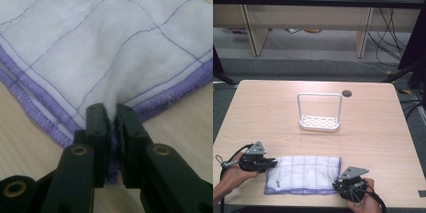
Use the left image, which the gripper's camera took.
<question>camera distance: the surface at x=194, y=135 less than the surface at x=141, y=168? Return a boolean.</question>
<answer>False</answer>
<question>Does the cloth at pixel x=93, y=49 lie beyond 64 millimeters of the camera? Return a boolean.</question>
<answer>True</answer>
<question>Going by depth from the camera, is the surface at x=185, y=106 the nearer one relative to the surface at x=130, y=136? Return a boolean.</question>
<answer>False</answer>
